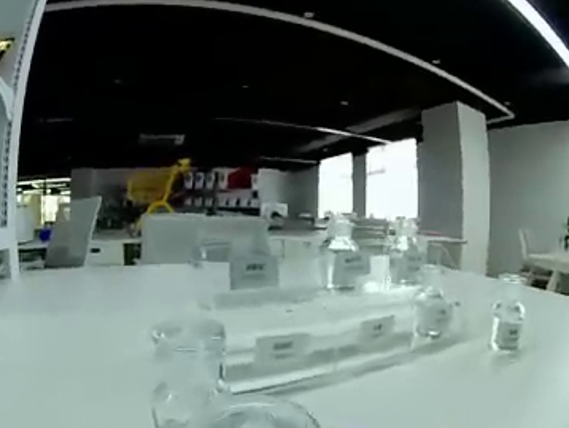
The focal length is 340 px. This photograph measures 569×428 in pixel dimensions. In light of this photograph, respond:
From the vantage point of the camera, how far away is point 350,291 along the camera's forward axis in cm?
35.5

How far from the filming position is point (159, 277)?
780mm

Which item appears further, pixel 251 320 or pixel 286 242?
pixel 286 242

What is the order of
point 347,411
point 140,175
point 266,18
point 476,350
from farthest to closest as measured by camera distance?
point 266,18
point 140,175
point 476,350
point 347,411

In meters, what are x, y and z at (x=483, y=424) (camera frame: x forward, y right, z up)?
(0.189, 0.163, -0.151)

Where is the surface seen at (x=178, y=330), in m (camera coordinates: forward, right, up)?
(0.157, -0.053, -0.058)

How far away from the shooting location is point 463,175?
386.0cm

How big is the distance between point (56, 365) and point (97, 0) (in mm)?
2885

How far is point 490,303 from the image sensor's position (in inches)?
22.55

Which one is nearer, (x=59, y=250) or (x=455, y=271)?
(x=455, y=271)

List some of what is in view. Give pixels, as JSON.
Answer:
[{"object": "clear reagent rack", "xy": [309, 338]}]

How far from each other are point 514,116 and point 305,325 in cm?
547.3

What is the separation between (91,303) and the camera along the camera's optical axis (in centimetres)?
50.6

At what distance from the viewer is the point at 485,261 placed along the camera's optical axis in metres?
4.02

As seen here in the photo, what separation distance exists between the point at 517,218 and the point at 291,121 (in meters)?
3.79

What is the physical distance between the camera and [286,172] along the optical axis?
228.04 inches

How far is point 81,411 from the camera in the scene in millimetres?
191

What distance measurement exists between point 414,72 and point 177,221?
12.100ft
